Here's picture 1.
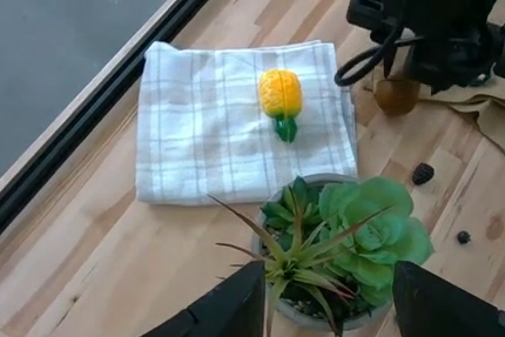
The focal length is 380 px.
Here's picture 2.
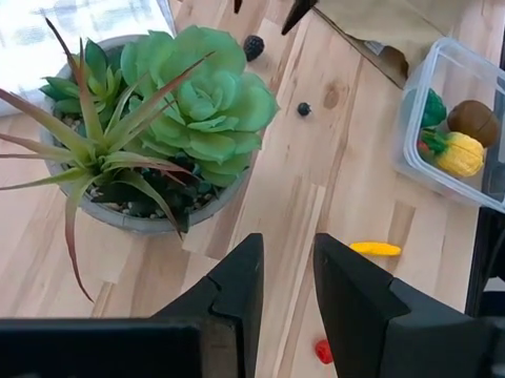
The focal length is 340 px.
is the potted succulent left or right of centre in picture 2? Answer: left
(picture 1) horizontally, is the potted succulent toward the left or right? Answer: right
